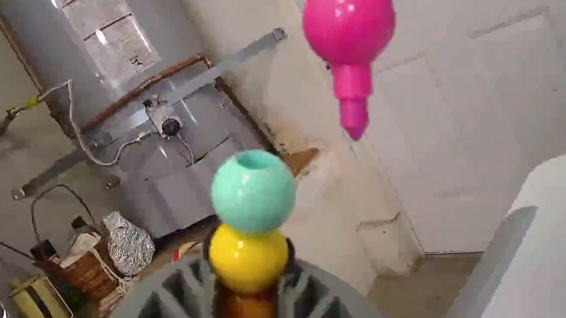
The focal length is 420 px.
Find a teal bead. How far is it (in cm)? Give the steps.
Location: (254, 184)
Edges: (253, 150), (253, 233)
Apparent size = 233 - 150 = 83 px
Physical size ≈ 2.1 cm
Depth = focal length × physical size / apparent size = 420 × 2.1 / 83 = 10.6 cm
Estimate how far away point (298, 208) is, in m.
1.487
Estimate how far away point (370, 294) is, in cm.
163.9
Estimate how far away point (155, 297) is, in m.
0.094
